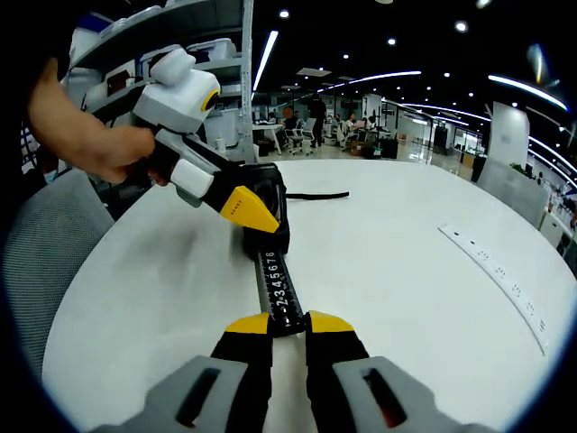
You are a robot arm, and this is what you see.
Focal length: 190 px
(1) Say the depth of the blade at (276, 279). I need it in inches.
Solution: 5.8
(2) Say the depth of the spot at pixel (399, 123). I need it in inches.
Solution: 185.9
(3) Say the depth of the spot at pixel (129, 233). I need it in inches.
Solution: 9.1
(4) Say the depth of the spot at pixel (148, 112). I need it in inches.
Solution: 4.1
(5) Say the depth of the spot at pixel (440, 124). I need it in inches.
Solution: 163.2
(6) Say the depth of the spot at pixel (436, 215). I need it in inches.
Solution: 10.9
